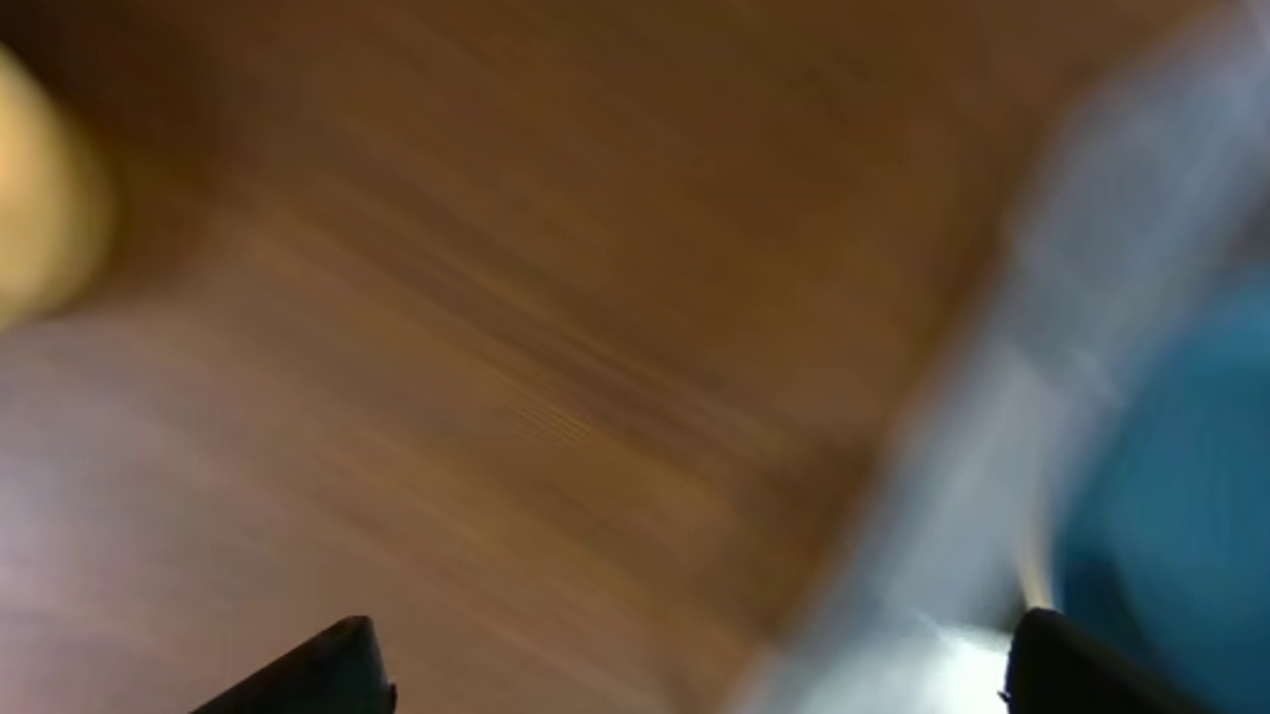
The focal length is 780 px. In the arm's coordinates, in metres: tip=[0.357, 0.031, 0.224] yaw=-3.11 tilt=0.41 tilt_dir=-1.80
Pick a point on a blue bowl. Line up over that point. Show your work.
Blue bowl: pixel (1261, 549)
Spot straight below the gripper: (640, 424)
Offset right in the image ≈ 0.270 m
Offset up in the image ≈ -0.052 m
Image right, in the arm's axes = (cos(yaw), sin(yaw)) = (cos(-3.11), sin(-3.11)) = (-1.000, -0.032)
Image up, in the arm's axes = (-sin(yaw), cos(yaw)) = (0.032, -1.000)
Move = offset right * image right + offset up * image up = 0.270 * (-1.000, -0.032) + (-0.052) * (0.032, -1.000) = (-0.272, 0.043) m
Target = tip + move = (0.357, 0.031) + (-0.272, 0.043) = (0.085, 0.074) m
Distance to move = sqrt((-0.272)^2 + 0.043^2) = 0.275 m
Lined up before the move (within 0.02 m)? 0.275 >= 0.02, so no
